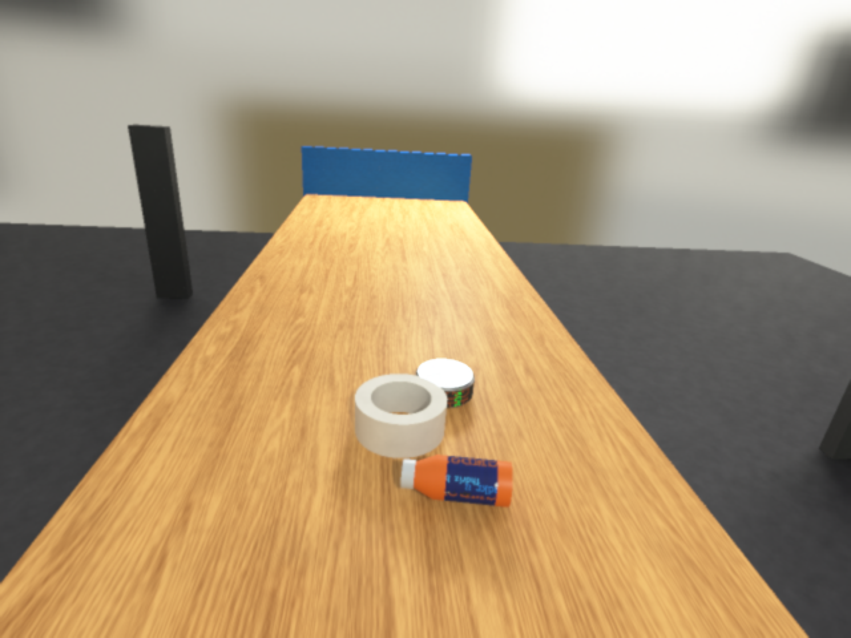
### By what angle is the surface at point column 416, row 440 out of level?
90 deg

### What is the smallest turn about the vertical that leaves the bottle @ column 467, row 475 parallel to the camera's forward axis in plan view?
87 deg

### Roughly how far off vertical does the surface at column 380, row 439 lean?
0 deg

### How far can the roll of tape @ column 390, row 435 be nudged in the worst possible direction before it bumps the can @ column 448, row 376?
0.8 cm

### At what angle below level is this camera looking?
24 deg

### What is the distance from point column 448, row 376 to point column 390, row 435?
15.4 cm

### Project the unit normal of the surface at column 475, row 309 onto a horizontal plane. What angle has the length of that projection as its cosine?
90 deg

